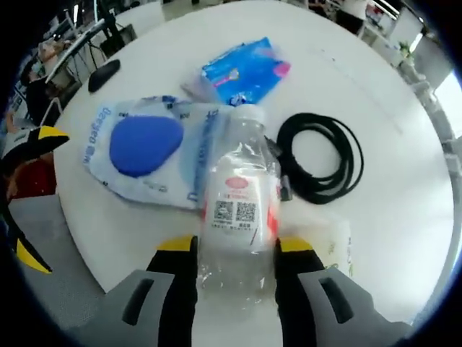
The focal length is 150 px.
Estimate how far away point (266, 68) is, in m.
0.174
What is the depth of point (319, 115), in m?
0.161
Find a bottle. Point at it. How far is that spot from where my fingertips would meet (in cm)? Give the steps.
Where the fingertips would meet: at (246, 233), depth ≈ 12.8 cm
Bottle: at (241, 209), depth ≈ 8.9 cm
Forward = object depth - fingertip depth = 8.9 - 12.8 = -3.9 cm
Right of the fingertips ≈ -0.7 cm
Down from the fingertips ≈ -3.3 cm
Straight-line distance = sqrt(forward^2 + right^2 + down^2) = sqrt((-3.9)^2 + (-0.7)^2 + (-3.3)^2) = 5.2 cm
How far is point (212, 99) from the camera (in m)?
0.149
